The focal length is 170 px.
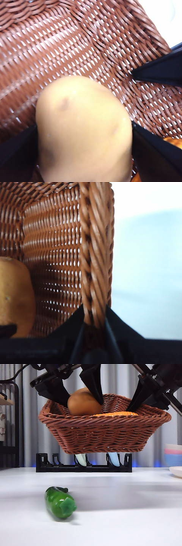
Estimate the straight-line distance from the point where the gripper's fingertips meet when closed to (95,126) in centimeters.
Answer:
4.2

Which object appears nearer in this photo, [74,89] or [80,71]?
[74,89]

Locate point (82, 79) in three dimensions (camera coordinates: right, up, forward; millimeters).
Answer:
(-6, 8, 111)

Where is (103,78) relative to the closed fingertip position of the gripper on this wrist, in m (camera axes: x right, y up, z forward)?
(0.019, 0.041, 0.056)

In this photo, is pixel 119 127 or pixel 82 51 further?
pixel 82 51

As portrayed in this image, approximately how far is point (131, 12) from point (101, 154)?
14.4 centimetres

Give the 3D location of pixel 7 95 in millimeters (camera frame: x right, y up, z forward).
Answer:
(-71, -3, 145)

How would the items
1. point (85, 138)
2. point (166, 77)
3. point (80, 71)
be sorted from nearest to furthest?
1. point (85, 138)
2. point (166, 77)
3. point (80, 71)

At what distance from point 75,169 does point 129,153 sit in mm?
34

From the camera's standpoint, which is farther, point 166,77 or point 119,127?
point 166,77

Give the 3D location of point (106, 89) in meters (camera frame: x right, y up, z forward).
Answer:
(0.010, 0.001, 0.115)

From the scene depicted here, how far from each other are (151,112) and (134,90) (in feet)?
0.10

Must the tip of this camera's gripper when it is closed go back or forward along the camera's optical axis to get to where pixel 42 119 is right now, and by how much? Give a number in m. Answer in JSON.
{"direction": "back", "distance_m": 0.033}

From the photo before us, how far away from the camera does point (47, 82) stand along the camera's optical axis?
16.1cm

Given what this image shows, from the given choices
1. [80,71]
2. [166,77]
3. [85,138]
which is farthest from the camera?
[80,71]

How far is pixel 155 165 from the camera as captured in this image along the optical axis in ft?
0.30

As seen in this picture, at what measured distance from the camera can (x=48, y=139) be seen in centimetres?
9.5

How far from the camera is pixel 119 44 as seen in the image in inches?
7.37

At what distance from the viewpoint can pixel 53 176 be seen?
9.3 centimetres

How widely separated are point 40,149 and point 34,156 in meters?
0.01

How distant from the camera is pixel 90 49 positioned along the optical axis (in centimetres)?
19.1

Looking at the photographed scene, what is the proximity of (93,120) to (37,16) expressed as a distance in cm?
13.6

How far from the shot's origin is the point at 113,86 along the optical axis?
0.19 meters

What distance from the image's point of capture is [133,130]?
0.379ft

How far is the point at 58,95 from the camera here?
9.8 cm

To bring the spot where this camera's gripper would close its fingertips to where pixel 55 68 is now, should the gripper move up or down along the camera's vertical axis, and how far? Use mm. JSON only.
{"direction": "up", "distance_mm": 49}

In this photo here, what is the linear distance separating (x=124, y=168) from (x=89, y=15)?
157mm
